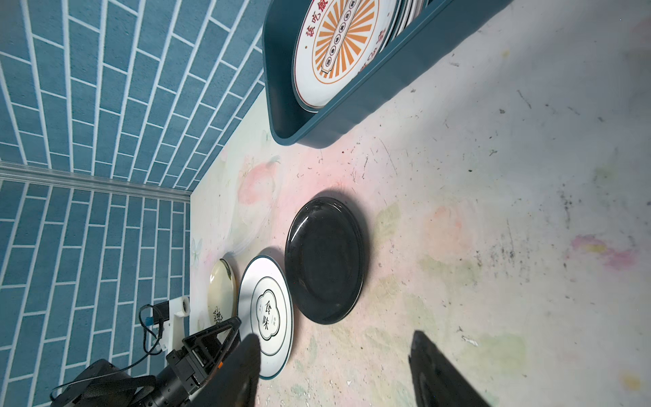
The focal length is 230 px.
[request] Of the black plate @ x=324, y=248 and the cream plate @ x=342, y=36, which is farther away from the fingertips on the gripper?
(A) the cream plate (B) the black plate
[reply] A
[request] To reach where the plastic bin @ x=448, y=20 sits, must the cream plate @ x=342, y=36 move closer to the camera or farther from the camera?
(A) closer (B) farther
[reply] A
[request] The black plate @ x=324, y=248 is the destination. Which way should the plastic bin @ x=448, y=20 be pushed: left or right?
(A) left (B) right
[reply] A
